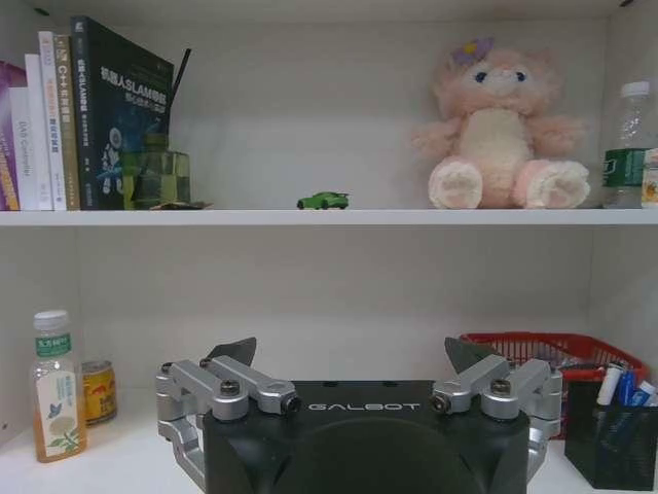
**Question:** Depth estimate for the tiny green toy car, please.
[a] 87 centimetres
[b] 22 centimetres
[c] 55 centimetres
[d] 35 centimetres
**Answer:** [c] 55 centimetres

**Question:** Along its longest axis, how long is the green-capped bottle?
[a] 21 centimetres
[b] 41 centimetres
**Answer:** [a] 21 centimetres

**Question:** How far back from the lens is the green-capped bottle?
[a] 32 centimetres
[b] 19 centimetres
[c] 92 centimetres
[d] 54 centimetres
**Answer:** [d] 54 centimetres

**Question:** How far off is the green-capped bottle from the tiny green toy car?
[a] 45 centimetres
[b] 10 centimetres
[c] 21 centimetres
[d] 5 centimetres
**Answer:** [a] 45 centimetres

